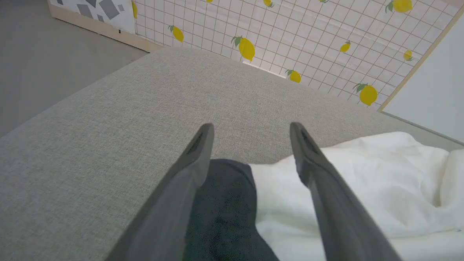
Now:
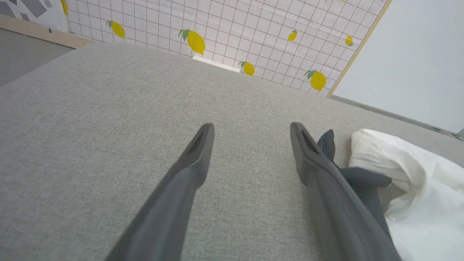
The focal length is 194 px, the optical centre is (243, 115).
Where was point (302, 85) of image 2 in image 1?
[349, 98]
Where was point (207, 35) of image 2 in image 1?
[258, 43]
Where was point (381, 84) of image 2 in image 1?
[439, 104]
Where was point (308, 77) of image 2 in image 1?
[358, 91]
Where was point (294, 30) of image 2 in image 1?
[348, 41]
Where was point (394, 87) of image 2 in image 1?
[455, 108]
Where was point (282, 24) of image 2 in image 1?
[335, 34]
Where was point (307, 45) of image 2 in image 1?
[360, 57]
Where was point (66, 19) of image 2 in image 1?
[134, 22]
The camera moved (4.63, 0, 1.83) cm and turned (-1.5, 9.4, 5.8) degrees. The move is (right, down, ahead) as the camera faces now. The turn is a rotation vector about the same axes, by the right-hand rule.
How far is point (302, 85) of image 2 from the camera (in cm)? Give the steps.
In image 1: (349, 98)
Lens distortion: small
With the camera's turn undone = (349, 98) rotated by (1.5, -9.4, -5.8) degrees = (309, 86)
Parallax in x = 309 - 302 = 7 px, too small to triangulate
Depth by eye: about 93.5 cm
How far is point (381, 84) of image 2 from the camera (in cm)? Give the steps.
In image 1: (439, 104)
Lens distortion: too large to triangulate
Depth by eye: about 109.9 cm
